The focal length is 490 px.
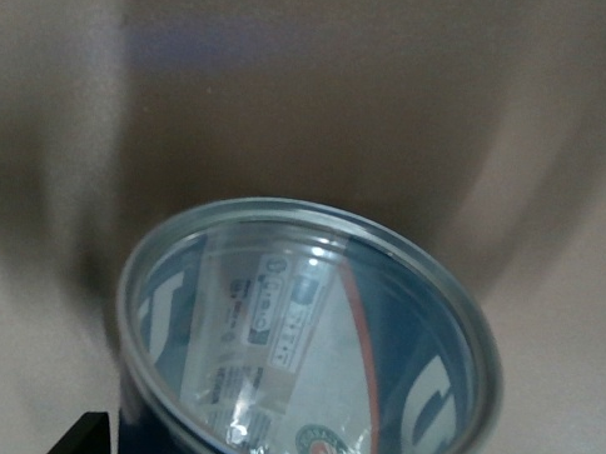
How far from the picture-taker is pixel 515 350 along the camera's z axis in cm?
17.2

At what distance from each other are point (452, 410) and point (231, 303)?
6.8 centimetres

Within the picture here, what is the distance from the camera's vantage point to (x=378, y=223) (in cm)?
13.9

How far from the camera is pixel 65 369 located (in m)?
0.16

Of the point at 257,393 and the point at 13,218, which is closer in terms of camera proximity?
the point at 13,218

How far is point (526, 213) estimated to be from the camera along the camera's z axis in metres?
0.14

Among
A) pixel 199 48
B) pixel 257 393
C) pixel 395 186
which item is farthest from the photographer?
pixel 257 393

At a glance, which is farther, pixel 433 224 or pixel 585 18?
pixel 433 224

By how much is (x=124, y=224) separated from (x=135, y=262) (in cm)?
1.5

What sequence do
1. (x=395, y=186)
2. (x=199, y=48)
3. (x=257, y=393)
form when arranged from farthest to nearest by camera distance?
(x=257, y=393) > (x=395, y=186) > (x=199, y=48)

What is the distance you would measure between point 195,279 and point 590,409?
0.17 metres

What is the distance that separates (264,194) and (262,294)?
0.098 ft

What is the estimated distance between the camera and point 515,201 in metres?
0.14

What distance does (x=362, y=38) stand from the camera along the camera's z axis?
10.9 cm

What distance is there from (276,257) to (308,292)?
0.01 m

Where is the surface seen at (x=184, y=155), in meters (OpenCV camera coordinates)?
(-0.030, -0.018, 0.122)

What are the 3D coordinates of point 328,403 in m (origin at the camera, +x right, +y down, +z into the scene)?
(0.008, 0.056, 0.151)

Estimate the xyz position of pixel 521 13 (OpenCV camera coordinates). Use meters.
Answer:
(0.047, -0.046, 0.109)

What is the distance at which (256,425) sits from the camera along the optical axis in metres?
0.15

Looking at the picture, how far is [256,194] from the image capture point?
130 millimetres

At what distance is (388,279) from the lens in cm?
13.9

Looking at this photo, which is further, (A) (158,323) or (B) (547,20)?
(A) (158,323)

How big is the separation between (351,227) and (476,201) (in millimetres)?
35
